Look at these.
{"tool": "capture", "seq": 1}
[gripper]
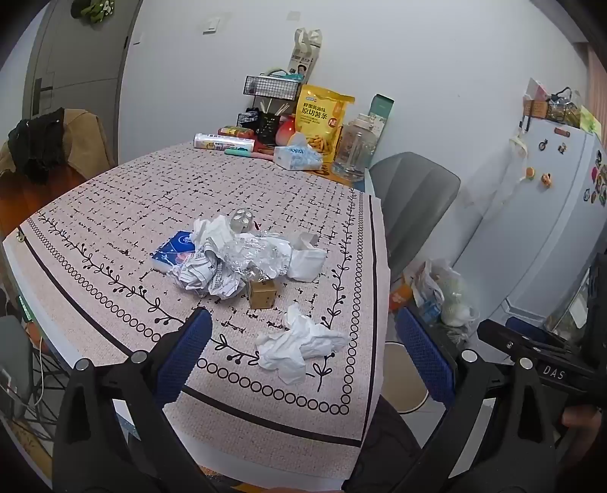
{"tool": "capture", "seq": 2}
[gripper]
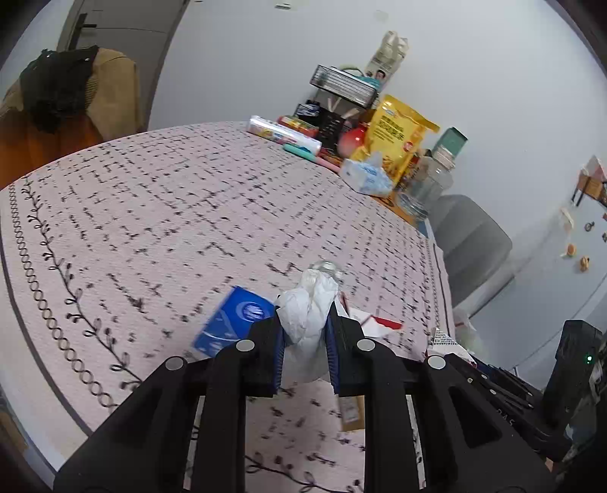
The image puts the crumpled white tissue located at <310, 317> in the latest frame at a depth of 10.1 centimeters.
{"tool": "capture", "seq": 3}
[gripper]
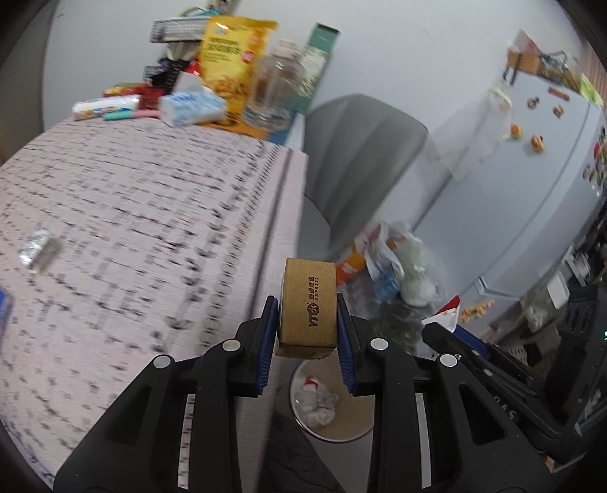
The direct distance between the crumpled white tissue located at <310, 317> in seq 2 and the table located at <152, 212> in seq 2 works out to 22.6 centimeters.
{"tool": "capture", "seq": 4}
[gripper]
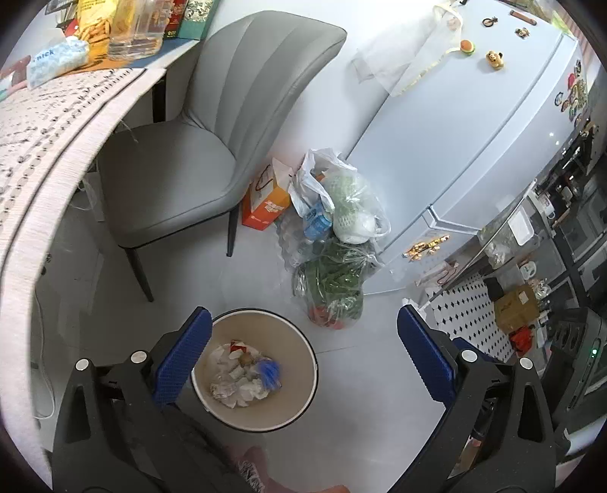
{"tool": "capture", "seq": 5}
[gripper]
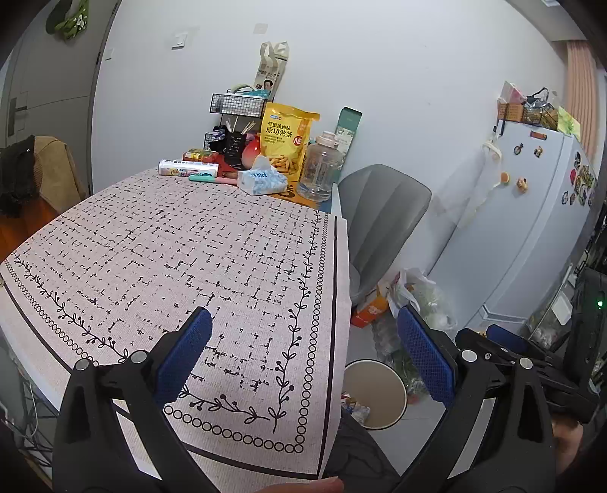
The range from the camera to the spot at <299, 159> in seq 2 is 55.3 centimeters.
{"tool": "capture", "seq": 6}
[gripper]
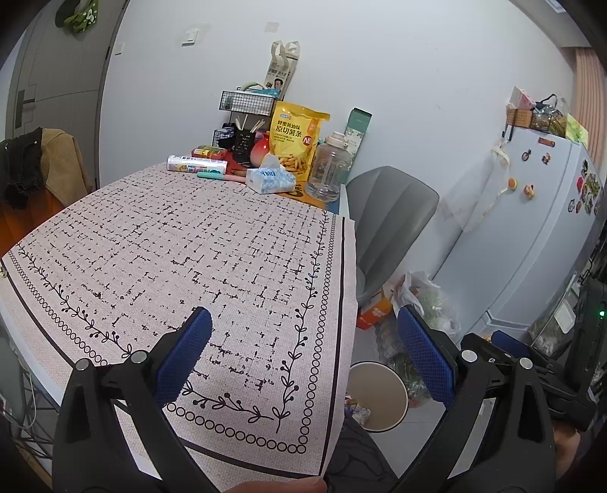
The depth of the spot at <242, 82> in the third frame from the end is 54.1 centimeters.
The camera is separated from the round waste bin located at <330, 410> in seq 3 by 57.0 centimeters.
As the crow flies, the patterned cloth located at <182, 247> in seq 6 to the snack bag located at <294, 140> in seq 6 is 58.1 centimeters.
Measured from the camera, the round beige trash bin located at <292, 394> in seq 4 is 43.4 centimeters away.
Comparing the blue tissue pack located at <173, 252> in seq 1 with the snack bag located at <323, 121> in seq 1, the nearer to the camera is the blue tissue pack.
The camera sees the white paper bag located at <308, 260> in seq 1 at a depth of 29.7 centimeters.
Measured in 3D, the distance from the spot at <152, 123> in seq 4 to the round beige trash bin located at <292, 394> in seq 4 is 87.7 centimeters.
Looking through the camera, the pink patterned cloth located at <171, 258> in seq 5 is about 35.7 centimeters away.
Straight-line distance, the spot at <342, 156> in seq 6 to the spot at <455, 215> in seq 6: 76.4 centimeters.
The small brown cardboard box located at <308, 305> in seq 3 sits 10.3 centimeters from the camera.
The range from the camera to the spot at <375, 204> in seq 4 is 78.9 centimeters.
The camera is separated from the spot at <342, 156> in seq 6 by 70.2 centimeters.
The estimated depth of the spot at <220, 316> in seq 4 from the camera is 40.1 centimeters.
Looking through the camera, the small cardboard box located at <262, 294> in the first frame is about 24.0 centimeters away.
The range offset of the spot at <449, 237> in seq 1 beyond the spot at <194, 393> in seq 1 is 100.7 centimeters.
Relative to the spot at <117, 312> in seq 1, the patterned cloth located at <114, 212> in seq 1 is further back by 12.3 centimeters.
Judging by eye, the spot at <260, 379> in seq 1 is 18.7 centimeters from the camera.
